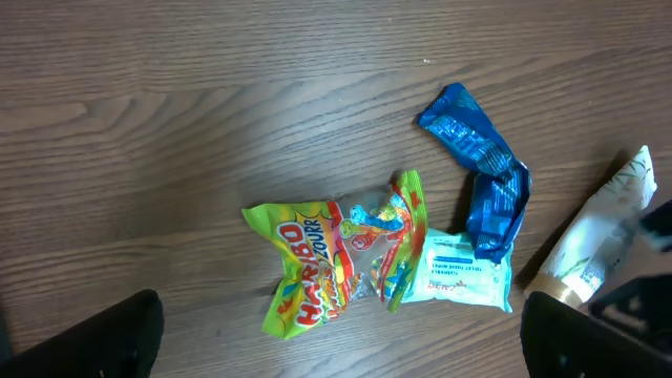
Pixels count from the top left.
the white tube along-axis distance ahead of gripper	0.222 meters
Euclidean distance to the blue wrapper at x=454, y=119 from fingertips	0.271 meters
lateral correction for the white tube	right
